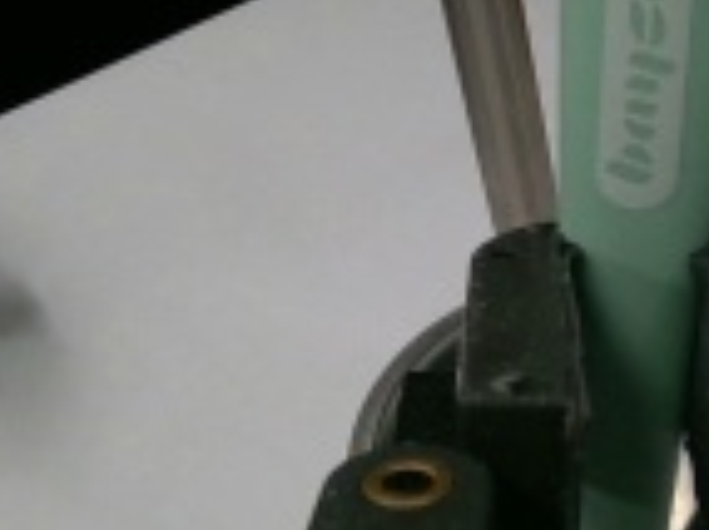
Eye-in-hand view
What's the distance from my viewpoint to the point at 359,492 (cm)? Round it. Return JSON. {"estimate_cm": 7}
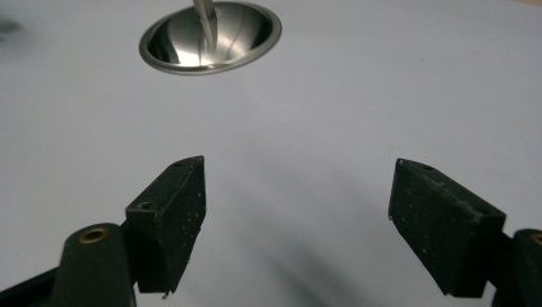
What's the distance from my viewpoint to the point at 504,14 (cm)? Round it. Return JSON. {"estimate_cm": 27}
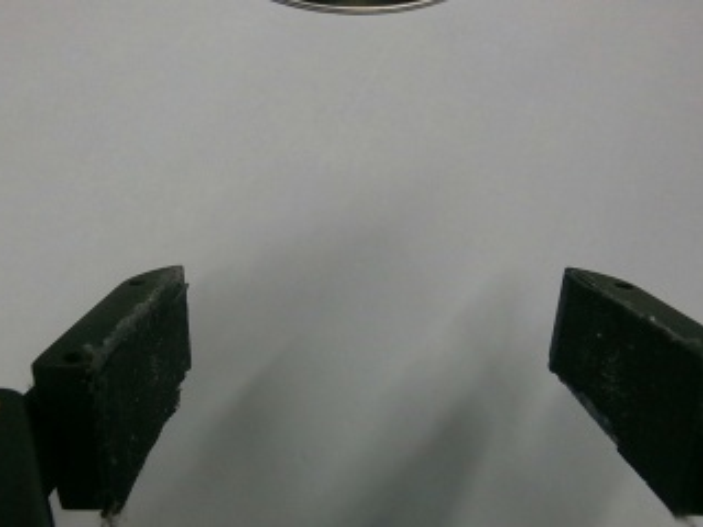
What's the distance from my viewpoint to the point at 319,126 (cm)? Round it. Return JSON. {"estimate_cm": 18}
